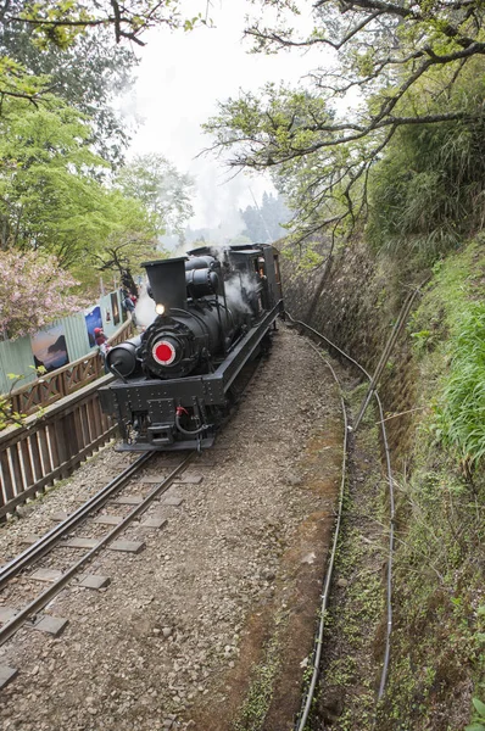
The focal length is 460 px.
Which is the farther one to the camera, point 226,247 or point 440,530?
point 226,247

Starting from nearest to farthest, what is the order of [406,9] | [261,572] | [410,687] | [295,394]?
[410,687] → [261,572] → [406,9] → [295,394]

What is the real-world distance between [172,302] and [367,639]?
5.27 meters

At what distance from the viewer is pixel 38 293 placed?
11.1 m

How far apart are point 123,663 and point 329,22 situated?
53.8 feet

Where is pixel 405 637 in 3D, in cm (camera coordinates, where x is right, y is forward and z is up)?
(114, 324, -192)

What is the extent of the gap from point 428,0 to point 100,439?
7628 millimetres

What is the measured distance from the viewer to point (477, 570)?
2.75 m

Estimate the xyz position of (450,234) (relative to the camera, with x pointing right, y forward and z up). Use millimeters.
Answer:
(3490, 7734, 2201)

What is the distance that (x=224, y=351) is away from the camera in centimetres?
841

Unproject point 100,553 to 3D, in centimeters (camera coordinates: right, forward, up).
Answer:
(-157, 510, -209)

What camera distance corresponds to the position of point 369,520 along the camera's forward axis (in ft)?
17.8

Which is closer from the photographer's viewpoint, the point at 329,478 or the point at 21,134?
the point at 329,478

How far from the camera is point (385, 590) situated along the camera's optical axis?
414 centimetres

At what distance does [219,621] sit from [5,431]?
399cm

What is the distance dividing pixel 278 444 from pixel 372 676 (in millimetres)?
4093

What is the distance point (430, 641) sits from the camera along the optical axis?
2873 mm

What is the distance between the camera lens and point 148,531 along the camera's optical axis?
5414mm

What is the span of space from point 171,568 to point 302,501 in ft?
6.11

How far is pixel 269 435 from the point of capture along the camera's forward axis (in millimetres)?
7762

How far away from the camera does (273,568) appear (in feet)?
15.3

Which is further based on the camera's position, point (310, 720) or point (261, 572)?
point (261, 572)

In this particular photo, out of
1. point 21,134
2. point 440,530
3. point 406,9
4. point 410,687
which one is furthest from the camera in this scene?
point 21,134
